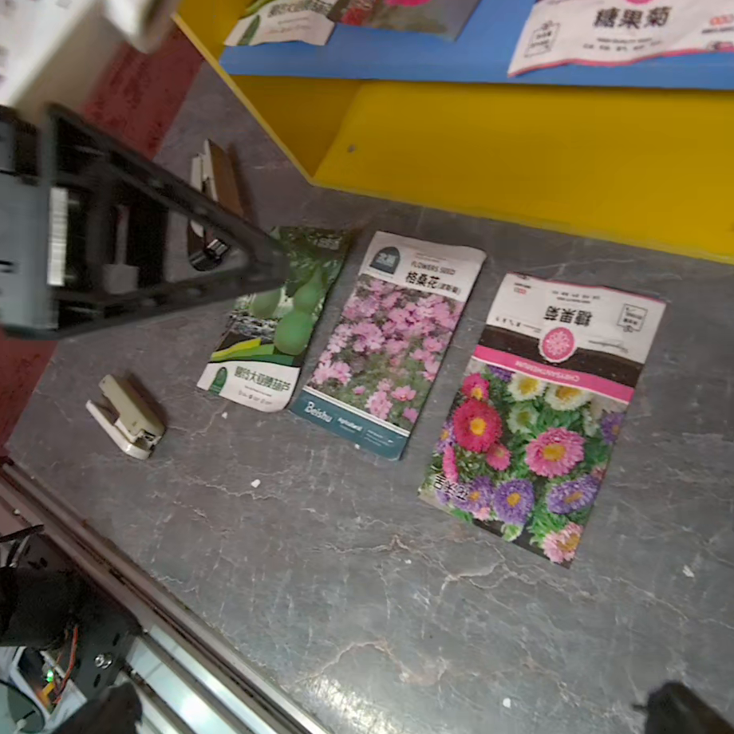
**Tell me how wide the aster bag at column 548, row 385 is. Give it in inches.**
4.4 inches.

**Quick question, how long is the aster bag at column 548, row 385? Give it in inches.**
6.7 inches.

**How far away from the viewer does the aster bag at column 548, row 385 sit? Give it in inches.**
14.5 inches.

